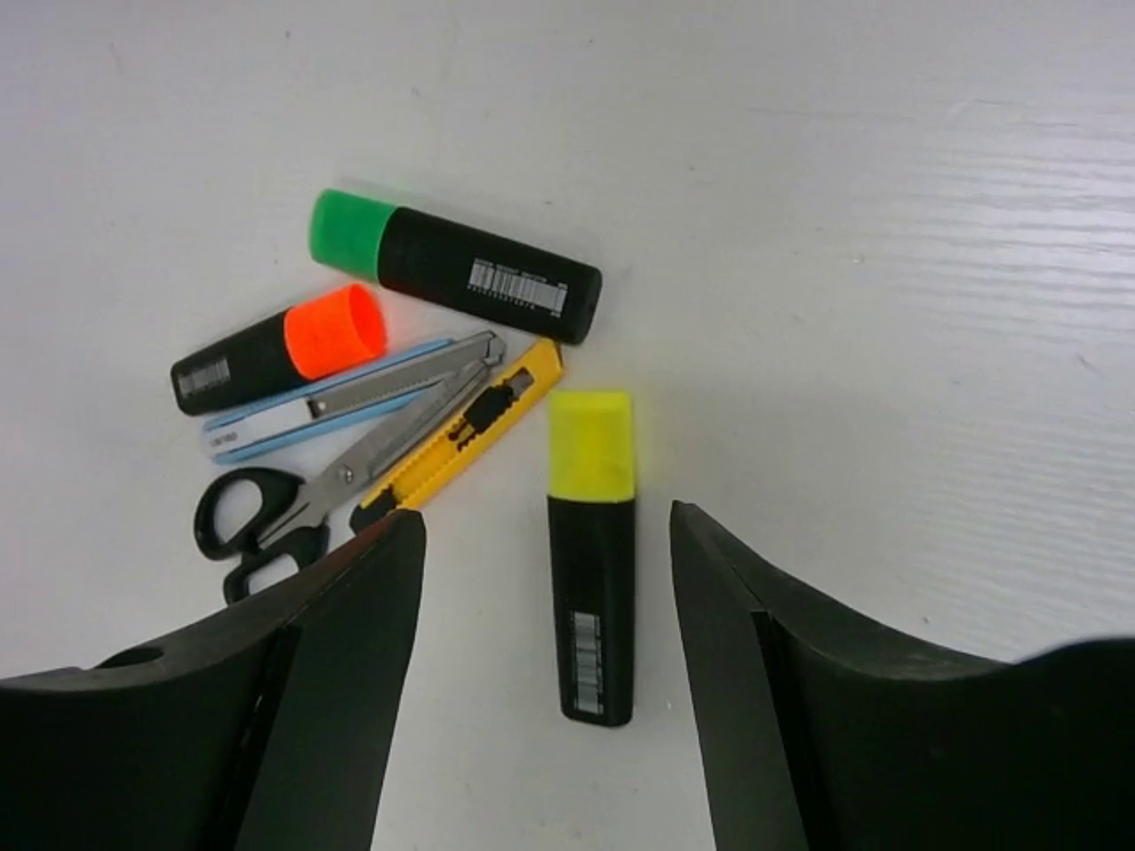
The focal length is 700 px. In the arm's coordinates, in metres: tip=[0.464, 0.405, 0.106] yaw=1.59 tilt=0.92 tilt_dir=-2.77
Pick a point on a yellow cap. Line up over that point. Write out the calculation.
Yellow cap: at (593, 426)
Going straight down, the gripper lands at: (647, 488)
Gap right in the image: about -0.013 m
Gap up in the image: about 0.019 m
Image right, in the arm's axes = (cos(yaw), sin(yaw)) = (cos(1.59), sin(1.59)) = (-0.019, 1.000)
Image up, in the arm's axes = (-sin(yaw), cos(yaw)) = (-1.000, -0.019)
Move = gap right * image right + gap up * image up = -0.013 * (-0.019, 1.000) + 0.019 * (-1.000, -0.019) = (-0.019, -0.013) m
Goal = tip + move = (0.464, 0.405) + (-0.019, -0.013) = (0.445, 0.392) m
Distance to move = sqrt((-0.019)^2 + (-0.013)^2) = 0.023 m
Lined up before moving (within 0.02 m)? 0.023 >= 0.02, so no
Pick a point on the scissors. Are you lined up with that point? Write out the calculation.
Scissors: at (289, 523)
Going straight down, the gripper lands at: (647, 488)
Gap right in the image: about -0.146 m
Gap up in the image: about -0.018 m
Image right, in the arm's axes = (cos(yaw), sin(yaw)) = (cos(1.59), sin(1.59)) = (-0.019, 1.000)
Image up, in the arm's axes = (-sin(yaw), cos(yaw)) = (-1.000, -0.019)
Move = gap right * image right + gap up * image up = -0.146 * (-0.019, 1.000) + (-0.018) * (-1.000, -0.019) = (0.021, -0.146) m
Goal = tip + move = (0.464, 0.405) + (0.021, -0.146) = (0.485, 0.259) m
Distance to move = sqrt(0.021^2 + (-0.146)^2) = 0.148 m
Lined up (within 0.02 m)? 0.148 >= 0.02, so no
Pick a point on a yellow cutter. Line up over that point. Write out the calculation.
Yellow cutter: at (509, 398)
Going straight down, the gripper lands at: (647, 488)
Gap right in the image: about -0.045 m
Gap up in the image: about 0.028 m
Image right, in the arm's axes = (cos(yaw), sin(yaw)) = (cos(1.59), sin(1.59)) = (-0.019, 1.000)
Image up, in the arm's axes = (-sin(yaw), cos(yaw)) = (-1.000, -0.019)
Move = gap right * image right + gap up * image up = -0.045 * (-0.019, 1.000) + 0.028 * (-1.000, -0.019) = (-0.027, -0.046) m
Goal = tip + move = (0.464, 0.405) + (-0.027, -0.046) = (0.437, 0.359) m
Distance to move = sqrt((-0.027)^2 + (-0.046)^2) = 0.053 m
Lined up before moving (within 0.02 m)? 0.053 >= 0.02, so no
